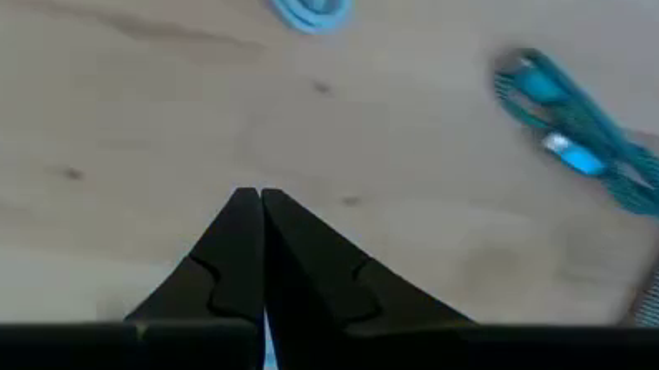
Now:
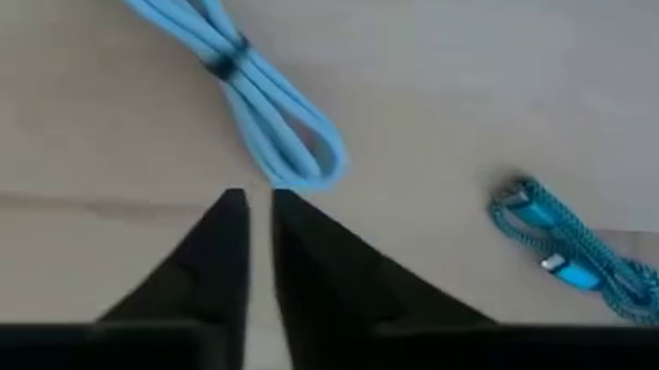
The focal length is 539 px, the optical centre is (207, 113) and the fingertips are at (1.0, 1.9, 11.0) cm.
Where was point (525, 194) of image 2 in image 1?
[530, 64]
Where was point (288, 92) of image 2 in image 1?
out of view
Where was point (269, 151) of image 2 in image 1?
out of view
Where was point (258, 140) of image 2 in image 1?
out of view
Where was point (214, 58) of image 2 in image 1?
out of view
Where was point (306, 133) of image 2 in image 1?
out of view
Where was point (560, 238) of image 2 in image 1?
[566, 117]
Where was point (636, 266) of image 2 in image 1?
[645, 152]
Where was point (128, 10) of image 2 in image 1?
out of view
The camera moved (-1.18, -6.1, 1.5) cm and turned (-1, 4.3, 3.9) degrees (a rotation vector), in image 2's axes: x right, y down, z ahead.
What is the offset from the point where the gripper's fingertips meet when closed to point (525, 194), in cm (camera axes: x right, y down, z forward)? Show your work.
Same point in image 1: (530, 64)
Lens distortion: small
Corrected for the turn = (530, 64) rotated by (1, -4.3, -3.9) degrees = (474, 37)
Parallax in y = 37 - 194 = -157 px
Pixels from centre = 37 - 113 = -76 px
Depth = (focal length × move down - pixels from centre × move ahead) / parallax = (539 × (-6.1) - (-76) × 1.5) / (-157) = (-3287.9 - (-114)) / (-157) = -3173.9 / (-157) = 20.2 cm
Right of the camera = (x - centre x) × depth / focal length = (525 - 207) × 20.2 / 539 = 11.9 cm
Down from the camera = (y - centre y) × depth / focal length = (194 - 113) × 20.2 / 539 = 3.0 cm
From the fingertips = (right, down, depth) - fingertips = (11.9, 3.0, 20.2) - (1.0, 1.9, 11.0) = (10.9, 1.1, 9.2) cm
Between the fingers? no
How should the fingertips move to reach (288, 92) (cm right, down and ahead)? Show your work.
Same point in image 1: out of view, so can't triangulate
Depth ≈ 15.5 cm
Right of the camera = (x - centre x) × depth / focal length = (288 - 207) × 15.5 / 539 = 2.3 cm
Down from the camera = (y - centre y) × depth / focal length = (92 - 113) × 15.5 / 539 = -0.6 cm
From the fingertips = (right, down, depth) - fingertips = (2.3, -0.6, 15.5) - (1.0, 1.9, 11.0) = (1.3, -2.5, 4.5) cm
Between the fingers? no
